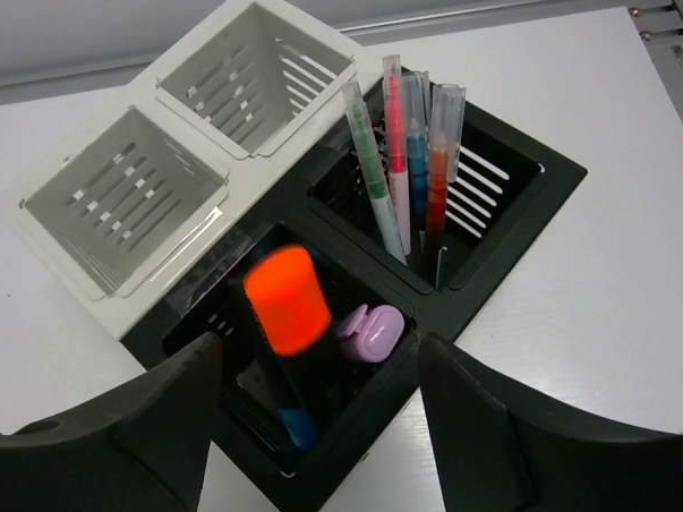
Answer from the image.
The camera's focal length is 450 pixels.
Question: how far to the pink highlighter at (369, 334) from the fingertips
[cm] Tell me briefly.
Answer: Around 2.7 cm to the pink highlighter at (369, 334).

Question: Give the horizontal offset in the image from the fingertips to the black container at (515, 181). [cm] Tell me briefly.
Answer: It comes to 9.4 cm to the right.

